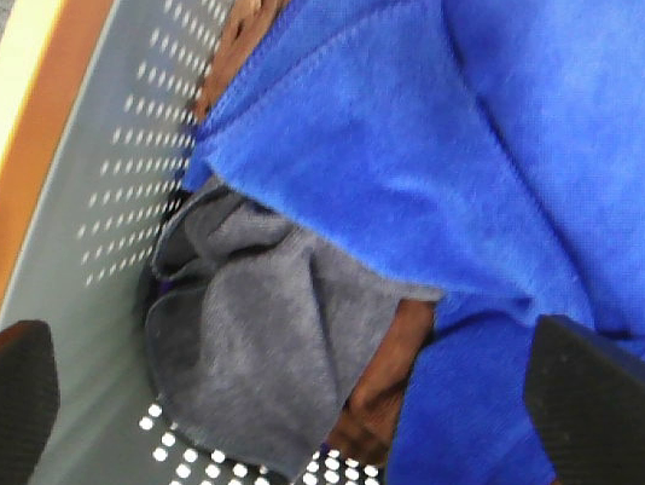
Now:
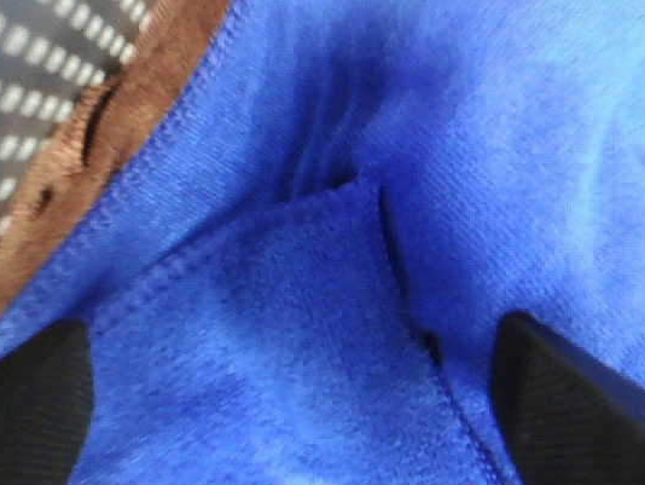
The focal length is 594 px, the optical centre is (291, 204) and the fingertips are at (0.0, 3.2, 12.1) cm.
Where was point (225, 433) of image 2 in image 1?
[352, 152]
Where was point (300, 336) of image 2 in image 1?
[395, 81]
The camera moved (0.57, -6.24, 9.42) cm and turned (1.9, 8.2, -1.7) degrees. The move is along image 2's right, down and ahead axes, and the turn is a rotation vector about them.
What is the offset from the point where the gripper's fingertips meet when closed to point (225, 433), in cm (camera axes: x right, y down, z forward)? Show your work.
Same point in image 1: (352, 152)
Lens distortion: small
Without the rotation = (352, 152) rotated by (-1.9, -8.2, 1.7) degrees = (268, 173)
Disparity in y = 173 - 433 = -260 px
Pixels from centre = 173 - 204 = -31 px
Depth = (focal length × move down - pixels from centre × move ahead) / disparity = (594 × (-6.24) - (-31) × 9.42) / (-260) = (-3706.56 - (-292.02)) / (-260) = -3414.54 / (-260) = 13.1 cm
Right of the camera = (x - centre x) × depth / focal length = (225 - 291) × 13.1 / 594 = -1.5 cm
Down from the camera = (y - centre y) × depth / focal length = (433 - 204) × 13.1 / 594 = 5.1 cm
Offset = (right, down, depth) - fingertips = (-1.5, 5.1, 13.1) - (0.0, 3.2, 12.1) = (-1.5, 1.9, 1.0) cm
Would closing now pinch that exact spot? no
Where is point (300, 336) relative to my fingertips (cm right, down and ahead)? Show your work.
Same point in image 1: (395, 81)
Lens distortion: small
Without the rotation = (395, 81) rotated by (-1.9, -8.2, 1.7) degrees = (312, 105)
Disparity in y = 105 - 336 = -231 px
Pixels from centre = 105 - 204 = -99 px
Depth = (focal length × move down - pixels from centre × move ahead) / disparity = (594 × (-6.24) - (-99) × 9.42) / (-231) = (-3706.56 - (-932.58)) / (-231) = -2773.98 / (-231) = 12.0 cm
Right of the camera = (x - centre x) × depth / focal length = (300 - 291) × 12.0 / 594 = 0.2 cm
Down from the camera = (y - centre y) × depth / focal length = (336 - 204) × 12.0 / 594 = 2.7 cm
Offset = (right, down, depth) - fingertips = (0.2, 2.7, 12.0) - (0.0, 3.2, 12.1) = (0.2, -0.5, -0.1) cm
Would closing now pinch that exact spot? yes
